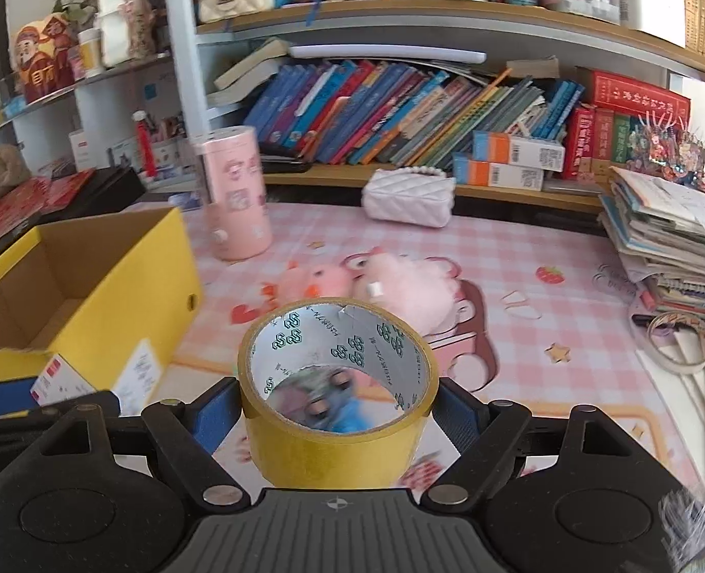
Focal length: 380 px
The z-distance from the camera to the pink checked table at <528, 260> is 456 millimeters.
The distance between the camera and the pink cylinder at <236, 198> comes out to 438 millimeters.
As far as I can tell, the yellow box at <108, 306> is 242 millimeters from the camera.
